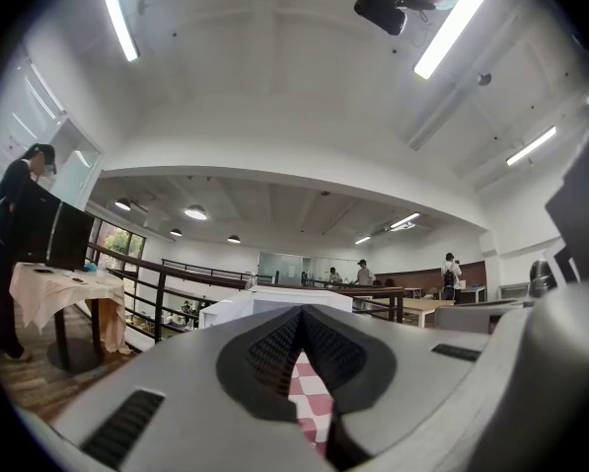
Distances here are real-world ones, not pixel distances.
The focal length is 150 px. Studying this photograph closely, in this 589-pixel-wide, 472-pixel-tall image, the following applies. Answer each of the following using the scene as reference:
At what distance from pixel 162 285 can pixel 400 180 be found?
3133mm

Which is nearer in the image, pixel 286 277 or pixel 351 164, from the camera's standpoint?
pixel 351 164

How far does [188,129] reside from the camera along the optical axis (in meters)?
1.54

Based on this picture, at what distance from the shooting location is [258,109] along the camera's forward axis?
1.69 meters

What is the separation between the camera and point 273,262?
474.1 cm

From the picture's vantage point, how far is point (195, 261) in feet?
14.16

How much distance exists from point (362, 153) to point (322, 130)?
63.4 centimetres

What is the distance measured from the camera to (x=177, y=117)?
1556mm

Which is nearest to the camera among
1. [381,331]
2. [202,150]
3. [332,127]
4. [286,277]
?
[381,331]

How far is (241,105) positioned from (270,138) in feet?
2.80

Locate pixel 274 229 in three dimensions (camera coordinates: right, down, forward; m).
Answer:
(-0.646, -0.212, 4.852)

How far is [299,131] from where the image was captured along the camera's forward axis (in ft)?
5.58

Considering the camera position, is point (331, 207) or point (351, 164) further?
point (331, 207)

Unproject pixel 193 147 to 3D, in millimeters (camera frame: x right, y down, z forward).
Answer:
(-1272, -1108, 1502)

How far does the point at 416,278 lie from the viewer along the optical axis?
404.1cm

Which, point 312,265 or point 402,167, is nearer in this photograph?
point 402,167

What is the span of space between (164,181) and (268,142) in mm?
3146

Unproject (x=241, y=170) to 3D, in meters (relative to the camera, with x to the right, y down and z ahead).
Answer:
(-0.597, -0.733, 1.532)

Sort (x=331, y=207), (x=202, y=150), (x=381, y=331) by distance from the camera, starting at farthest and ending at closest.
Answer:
(x=331, y=207) → (x=202, y=150) → (x=381, y=331)

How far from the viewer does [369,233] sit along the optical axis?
487.0cm

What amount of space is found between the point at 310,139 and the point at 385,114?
1.38 m

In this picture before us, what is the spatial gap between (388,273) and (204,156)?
229.82 inches

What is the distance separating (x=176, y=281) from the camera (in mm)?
4877
